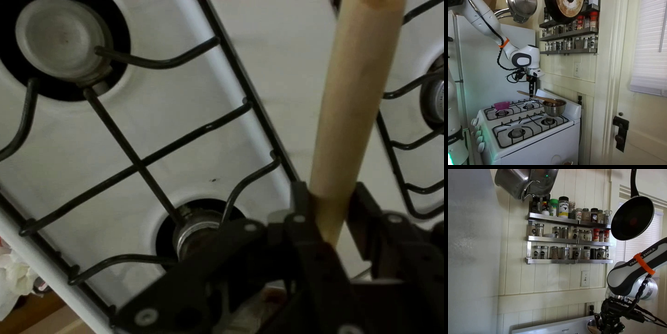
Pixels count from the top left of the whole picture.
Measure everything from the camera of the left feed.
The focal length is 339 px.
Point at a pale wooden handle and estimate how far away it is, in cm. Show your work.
Pixel: (356, 92)
Edges: (319, 114), (373, 125)
Size in pixels = sqrt((373 - 319)^2 + (125 - 114)^2) = 55 px
True size: about 2.0 cm
Distance = focal length * true size / size in pixels = 339 * 2.0 / 55 = 12.3 cm
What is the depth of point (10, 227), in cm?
28.4
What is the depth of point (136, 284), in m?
0.343
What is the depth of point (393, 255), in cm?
10.4
